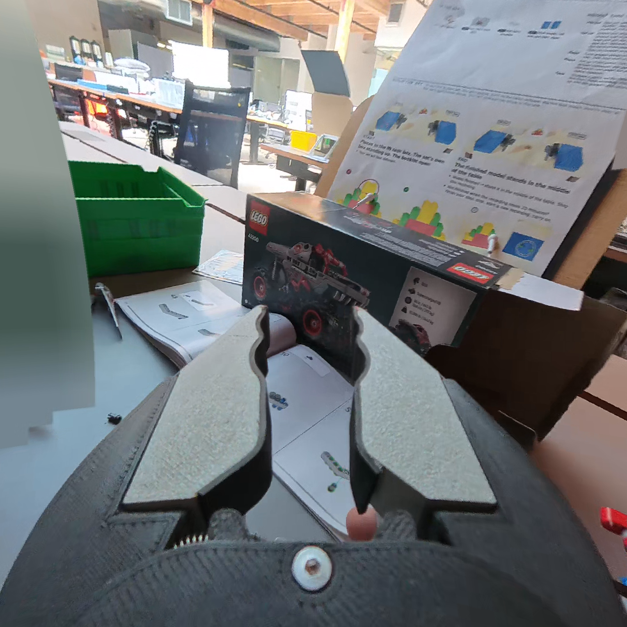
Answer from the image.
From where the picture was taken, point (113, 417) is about 0.254m away.
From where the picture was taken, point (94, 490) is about 0.061m away.
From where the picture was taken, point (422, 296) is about 0.271m away.
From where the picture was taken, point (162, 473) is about 0.065m away.
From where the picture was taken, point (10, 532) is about 0.179m away.
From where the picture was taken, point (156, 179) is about 0.603m away.
